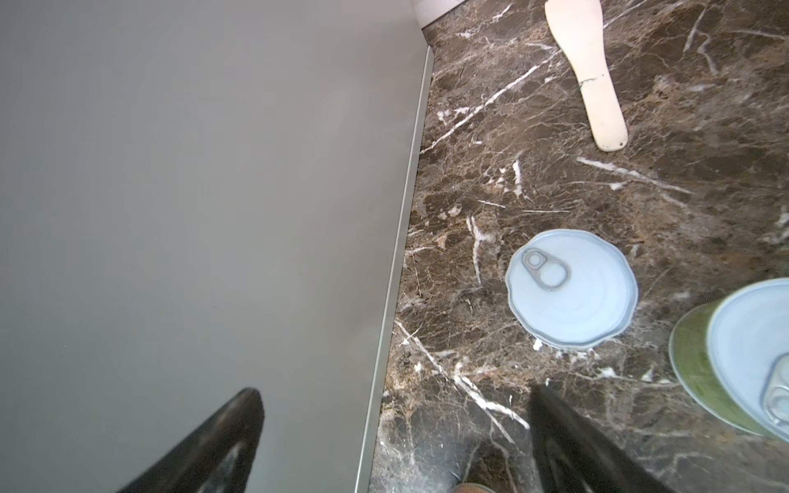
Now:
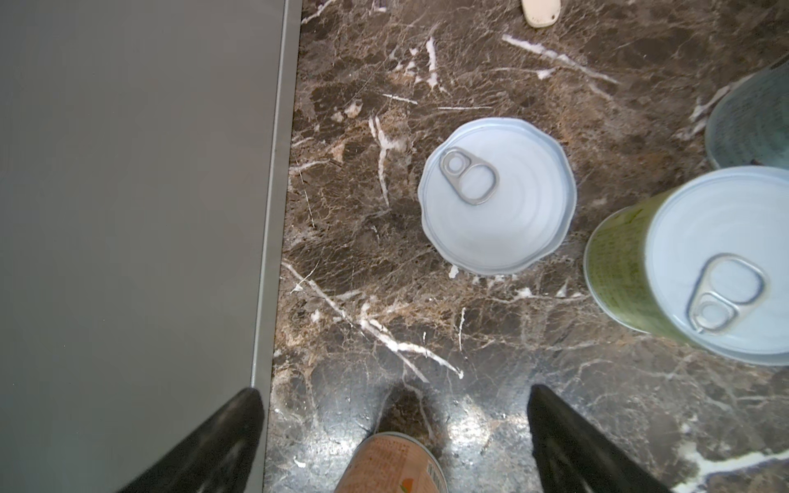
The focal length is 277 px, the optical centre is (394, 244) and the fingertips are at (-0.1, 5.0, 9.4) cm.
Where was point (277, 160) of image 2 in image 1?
[399, 246]
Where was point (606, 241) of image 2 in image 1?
[684, 332]
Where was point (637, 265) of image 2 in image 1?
[704, 354]
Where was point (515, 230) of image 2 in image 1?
[586, 314]
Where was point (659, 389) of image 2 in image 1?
out of view
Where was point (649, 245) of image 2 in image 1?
[711, 338]
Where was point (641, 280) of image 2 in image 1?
[710, 368]
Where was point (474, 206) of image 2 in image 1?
[551, 292]
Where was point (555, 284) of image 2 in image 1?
[640, 367]
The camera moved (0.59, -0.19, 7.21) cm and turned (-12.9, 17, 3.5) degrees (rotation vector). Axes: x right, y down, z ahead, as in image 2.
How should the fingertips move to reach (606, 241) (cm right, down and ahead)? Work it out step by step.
In image 1: (684, 332)
Lens distortion: small
Corrected for the turn = (684, 332) rotated by (12.9, -17, -3.5) degrees = (546, 244)
Parallax in x = 546 - 606 = -60 px
Pixels from centre = 546 - 394 = 152 px
Depth = (focal length * move right - pixels from centre * move ahead) / parallax = (277 * 0.59 - 152 * 7.21) / (-60) = (163.43 - 1095.92) / (-60) = -932.49 / (-60) = 15.5 cm
Right of the camera = (x - centre x) * depth / focal length = (606 - 394) * 15.5 / 277 = 11.9 cm
Down from the camera = (y - centre y) * depth / focal length = (241 - 244) * 15.5 / 277 = -0.2 cm
Offset = (right, down, depth) - fingertips = (11.9, -0.2, 15.5) - (-0.1, 5.0, 9.4) = (12.0, -5.2, 6.1) cm
If I closed now, would that point be between the fingertips? no
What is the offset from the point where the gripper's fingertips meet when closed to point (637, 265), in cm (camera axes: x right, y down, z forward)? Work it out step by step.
In image 1: (704, 354)
Lens distortion: small
Corrected for the turn = (704, 354) rotated by (12.9, -17, -3.5) degrees = (556, 259)
Parallax in x = 556 - 637 = -81 px
Pixels from centre = 556 - 394 = 162 px
Depth = (focal length * move right - pixels from centre * move ahead) / parallax = (277 * 0.59 - 162 * 7.21) / (-81) = (163.43 - 1168.02) / (-81) = -1004.59 / (-81) = 12.4 cm
Right of the camera = (x - centre x) * depth / focal length = (637 - 394) * 12.4 / 277 = 10.9 cm
Down from the camera = (y - centre y) * depth / focal length = (265 - 244) * 12.4 / 277 = 0.9 cm
Offset = (right, down, depth) - fingertips = (10.9, 0.9, 12.4) - (-0.1, 5.0, 9.4) = (11.0, -4.1, 3.0) cm
If I closed now, would that point be between the fingertips? no
